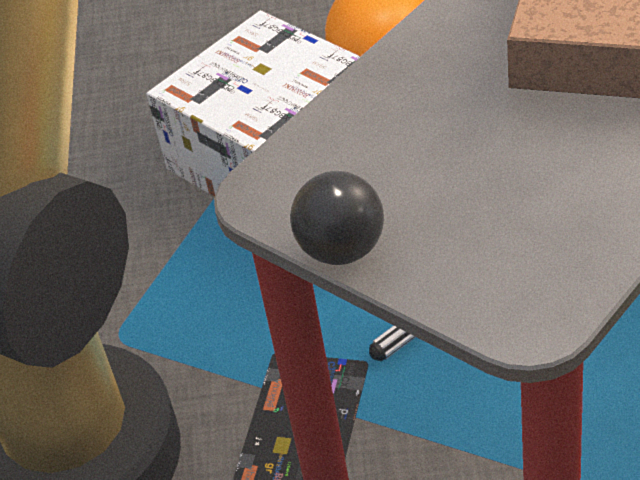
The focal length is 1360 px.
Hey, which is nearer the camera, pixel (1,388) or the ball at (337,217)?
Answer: ball at (337,217)
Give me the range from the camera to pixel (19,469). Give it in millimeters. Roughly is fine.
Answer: 666
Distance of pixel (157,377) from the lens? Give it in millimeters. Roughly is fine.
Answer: 699
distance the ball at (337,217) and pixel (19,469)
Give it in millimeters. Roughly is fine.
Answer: 306
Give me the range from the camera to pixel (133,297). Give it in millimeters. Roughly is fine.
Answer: 787
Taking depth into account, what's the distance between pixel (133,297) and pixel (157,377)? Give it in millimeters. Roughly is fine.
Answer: 99
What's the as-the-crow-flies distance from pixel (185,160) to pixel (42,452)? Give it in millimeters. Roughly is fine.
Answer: 244
